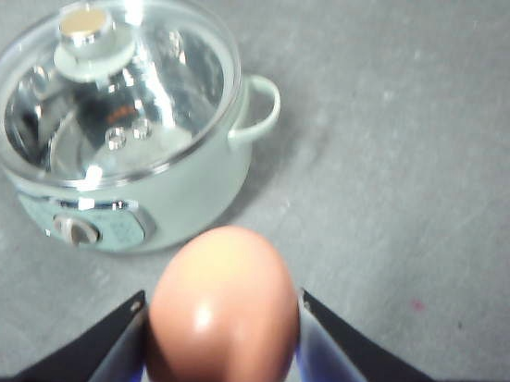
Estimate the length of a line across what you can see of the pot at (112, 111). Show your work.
True size ~ 24.5 cm
Opposite edges: (24, 207), (228, 32)
Size in the image = sqrt((228 - 24)**2 + (207 - 32)**2) = 269 px
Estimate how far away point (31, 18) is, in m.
0.669
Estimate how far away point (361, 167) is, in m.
0.466
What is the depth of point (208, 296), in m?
0.102
